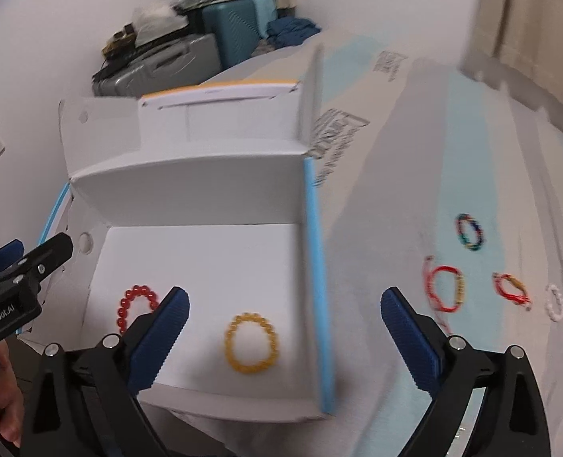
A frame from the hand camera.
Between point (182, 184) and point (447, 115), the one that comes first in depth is point (182, 184).
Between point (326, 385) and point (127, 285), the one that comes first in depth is point (326, 385).
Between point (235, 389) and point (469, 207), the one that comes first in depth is point (235, 389).
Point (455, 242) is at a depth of 30.5 centimeters.
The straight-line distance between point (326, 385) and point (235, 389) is 14.2 centimeters.
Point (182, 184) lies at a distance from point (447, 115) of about 69.3 centimeters.
